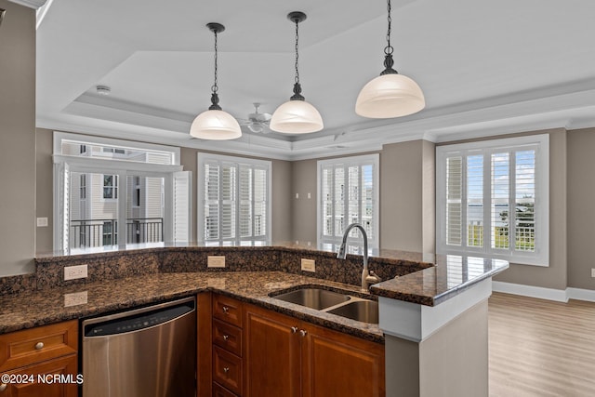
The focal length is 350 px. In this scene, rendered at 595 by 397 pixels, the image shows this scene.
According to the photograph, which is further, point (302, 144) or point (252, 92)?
point (302, 144)

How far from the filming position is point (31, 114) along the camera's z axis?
203 centimetres

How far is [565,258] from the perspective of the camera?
4801mm

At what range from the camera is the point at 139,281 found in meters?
2.32

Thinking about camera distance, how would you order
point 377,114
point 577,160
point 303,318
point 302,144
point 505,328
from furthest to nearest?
point 302,144
point 577,160
point 505,328
point 377,114
point 303,318

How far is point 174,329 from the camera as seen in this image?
1.98 m

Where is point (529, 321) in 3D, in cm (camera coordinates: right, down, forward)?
(271, 143, 405)

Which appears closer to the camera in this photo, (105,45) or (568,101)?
(105,45)

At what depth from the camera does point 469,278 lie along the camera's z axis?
1.52m

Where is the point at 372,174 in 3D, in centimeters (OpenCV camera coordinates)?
(142, -46, 656)

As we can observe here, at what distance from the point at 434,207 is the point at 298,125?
13.9 ft

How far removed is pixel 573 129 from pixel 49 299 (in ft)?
20.6

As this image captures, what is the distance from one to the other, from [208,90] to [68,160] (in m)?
2.11

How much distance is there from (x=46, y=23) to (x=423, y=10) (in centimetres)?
252

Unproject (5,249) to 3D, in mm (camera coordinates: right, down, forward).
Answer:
(-1641, 287, 1946)

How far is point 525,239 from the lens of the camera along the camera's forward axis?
5.08 m

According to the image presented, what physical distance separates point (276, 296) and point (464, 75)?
3.23 meters

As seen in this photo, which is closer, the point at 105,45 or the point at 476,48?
the point at 105,45

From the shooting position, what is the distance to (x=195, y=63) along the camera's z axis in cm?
348

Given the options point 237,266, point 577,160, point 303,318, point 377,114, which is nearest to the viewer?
point 303,318

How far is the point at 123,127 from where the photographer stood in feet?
16.1

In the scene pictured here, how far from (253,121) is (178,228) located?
241 centimetres

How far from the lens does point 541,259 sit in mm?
4953
